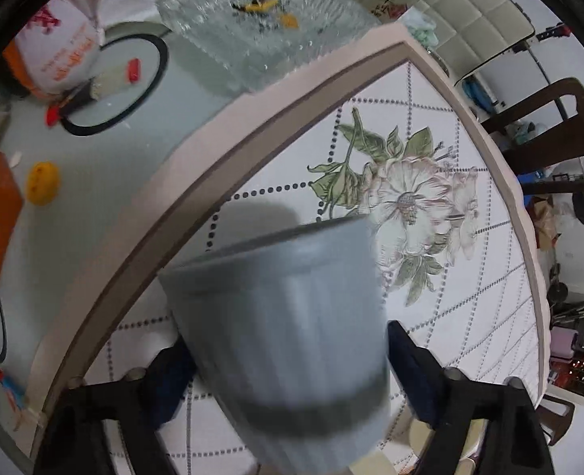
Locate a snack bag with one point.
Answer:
(54, 50)

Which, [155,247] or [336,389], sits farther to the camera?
[155,247]

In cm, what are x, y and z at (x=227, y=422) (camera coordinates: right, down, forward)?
(-4.3, 12.1, 12.6)

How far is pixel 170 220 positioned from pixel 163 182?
0.88 inches

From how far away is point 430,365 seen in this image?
6.9cm

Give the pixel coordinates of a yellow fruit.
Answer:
(42, 182)

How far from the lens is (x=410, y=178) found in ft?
0.51

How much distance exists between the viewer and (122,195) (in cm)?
11.8

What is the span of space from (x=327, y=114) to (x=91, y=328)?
20.1cm

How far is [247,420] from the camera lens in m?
0.07

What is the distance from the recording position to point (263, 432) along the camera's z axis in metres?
0.06

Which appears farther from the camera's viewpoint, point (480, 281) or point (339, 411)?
point (480, 281)

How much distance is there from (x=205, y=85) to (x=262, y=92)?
0.04 metres

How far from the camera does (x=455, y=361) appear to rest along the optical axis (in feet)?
0.56

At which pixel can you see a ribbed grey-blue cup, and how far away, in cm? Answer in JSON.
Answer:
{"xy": [284, 335], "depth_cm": 6.0}

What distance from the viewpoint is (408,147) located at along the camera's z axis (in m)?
0.16

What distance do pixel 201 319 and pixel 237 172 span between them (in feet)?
0.29

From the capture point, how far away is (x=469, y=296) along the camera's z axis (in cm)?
17.2

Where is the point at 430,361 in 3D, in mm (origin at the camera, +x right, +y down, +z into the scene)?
(51, 44, 71)

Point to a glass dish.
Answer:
(264, 29)

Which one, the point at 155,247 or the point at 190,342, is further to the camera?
the point at 155,247

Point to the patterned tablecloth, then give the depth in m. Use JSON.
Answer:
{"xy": [453, 303], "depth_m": 0.167}
